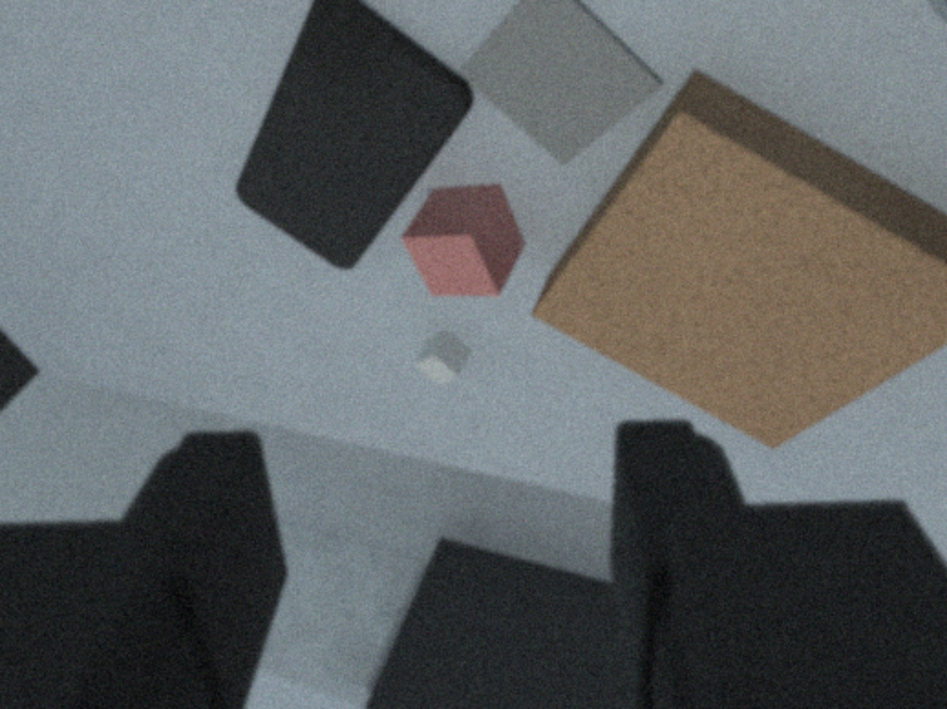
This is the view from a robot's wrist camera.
Question: How far does the tile seen at (560, 70) lie from the point of view of this shot?
Answer: 28.1 centimetres

Question: In this wrist-cam shot, should you move up or down to point straight at the tile seen at (560, 70)?
Answer: up

Question: Is the tile seen at (560, 70) left or right of the gripper, and by how much?
Answer: right 3.0 centimetres

Question: What's the fingertip-to-target distance if the target is the cube seen at (465, 240)?
Answer: 21.8 centimetres

Question: To center the gripper on the phone, go left or right?
Answer: left

Question: Which way, and how far, should the hand shift sideways to be centered on the block seen at (443, 357)?
Answer: left 2.5 centimetres

Question: How far must the fingertips go to be at the box seen at (766, 269)?
Answer: 20.9 centimetres

Question: How far forward along the tool axis does the block seen at (443, 357) sit relative to the gripper's fingertips?
Answer: 28.0 centimetres

